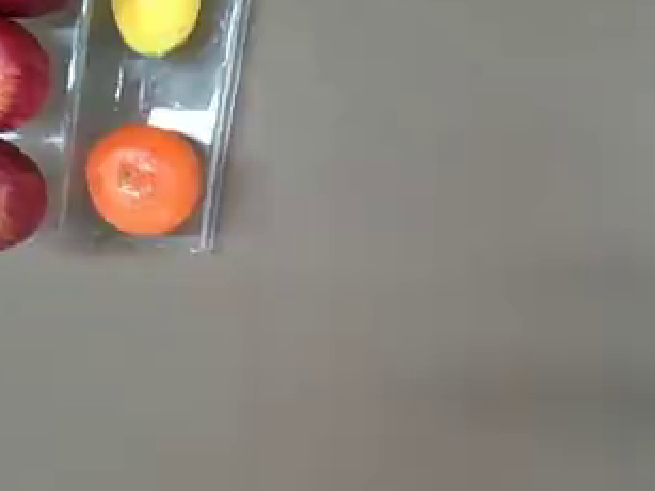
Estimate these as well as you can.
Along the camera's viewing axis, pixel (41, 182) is 55.1 cm out.
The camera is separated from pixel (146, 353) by 64.7 cm.
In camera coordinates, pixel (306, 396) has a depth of 64.1 cm.
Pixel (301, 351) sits 63.9 cm from the camera.
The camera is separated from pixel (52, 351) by 65.2 cm.
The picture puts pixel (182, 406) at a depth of 64.8 cm.
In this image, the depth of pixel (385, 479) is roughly 64.1 cm.
